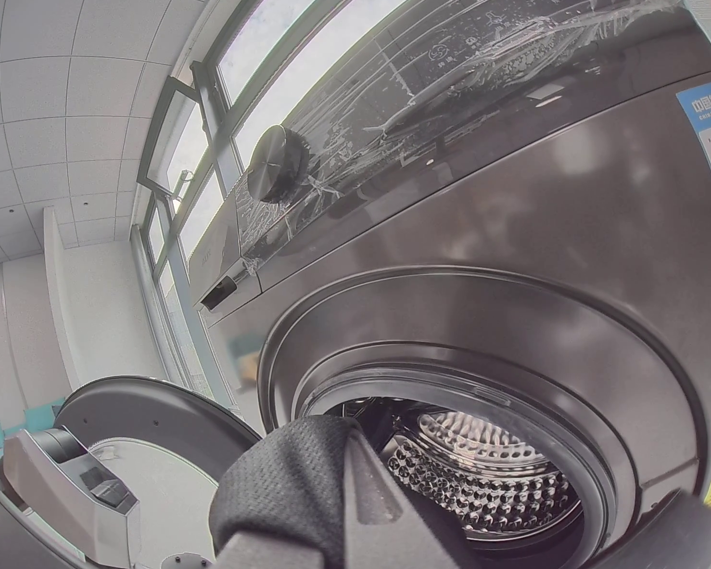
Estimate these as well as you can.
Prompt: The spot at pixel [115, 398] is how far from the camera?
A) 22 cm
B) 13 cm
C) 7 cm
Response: A

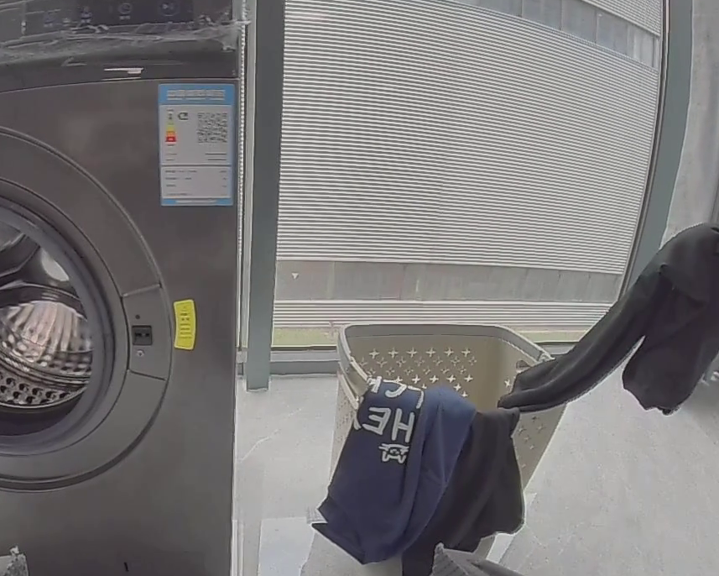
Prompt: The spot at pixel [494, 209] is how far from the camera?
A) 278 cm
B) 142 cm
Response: B

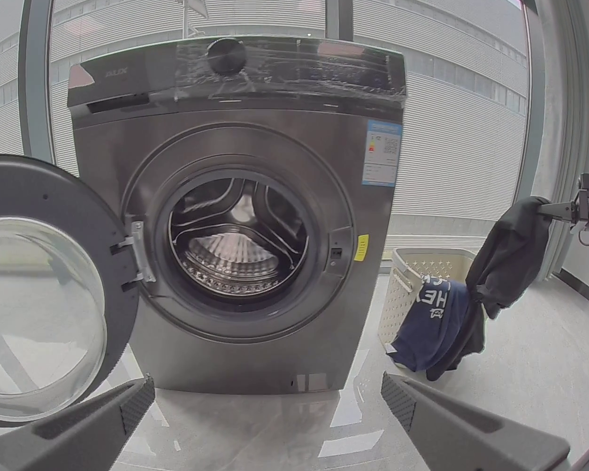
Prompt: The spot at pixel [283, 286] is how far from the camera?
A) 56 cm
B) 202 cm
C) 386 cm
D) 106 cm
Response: A

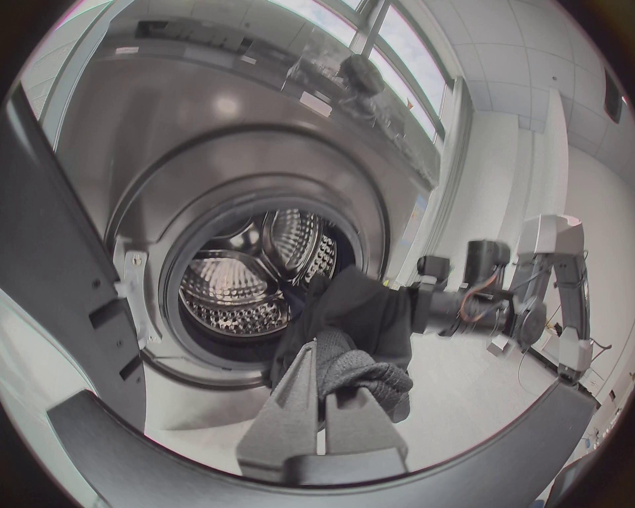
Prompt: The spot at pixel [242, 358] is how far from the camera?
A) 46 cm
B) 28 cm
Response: B

